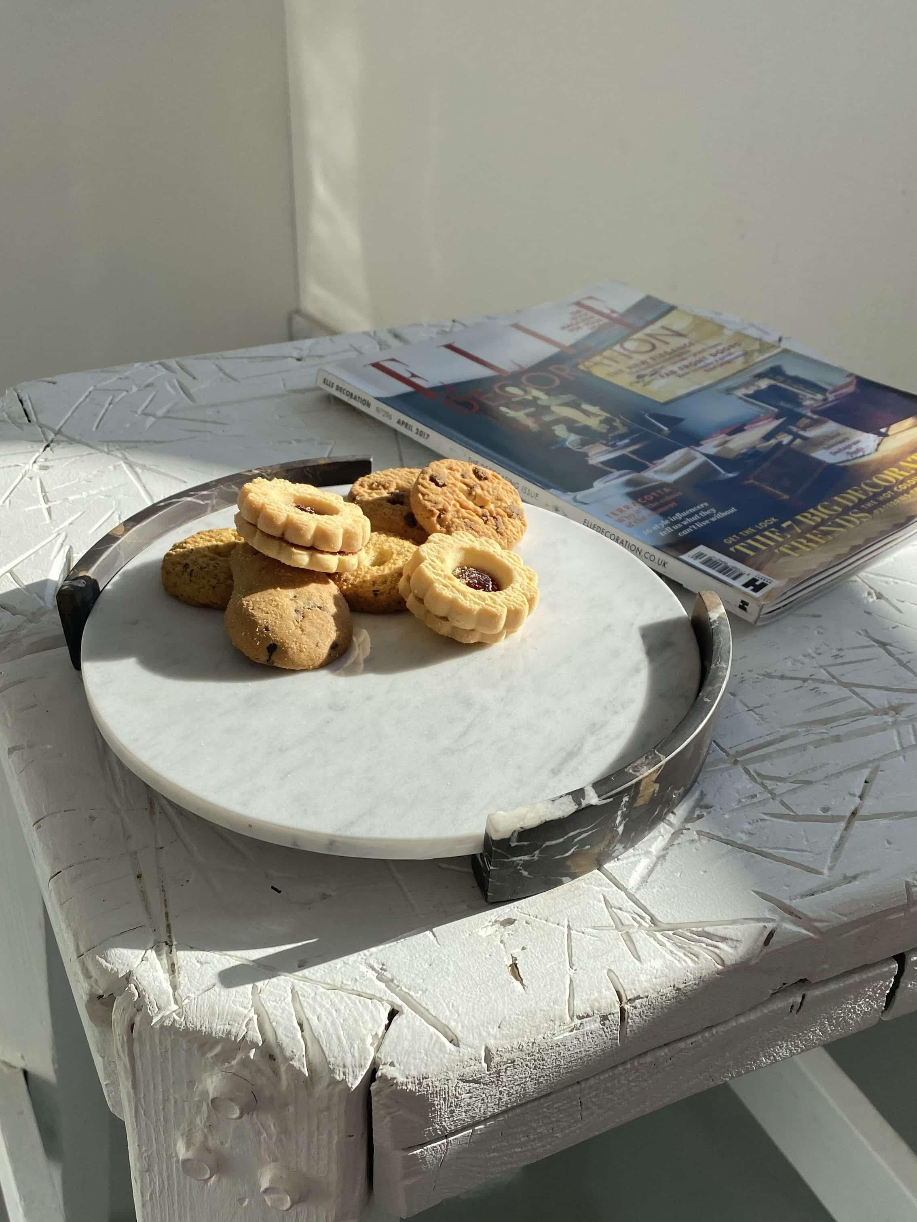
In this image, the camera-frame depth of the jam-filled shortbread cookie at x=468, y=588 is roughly 0.765 m.
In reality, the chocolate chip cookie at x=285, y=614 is 0.061 m wide.
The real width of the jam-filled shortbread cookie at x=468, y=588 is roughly 0.063 m.
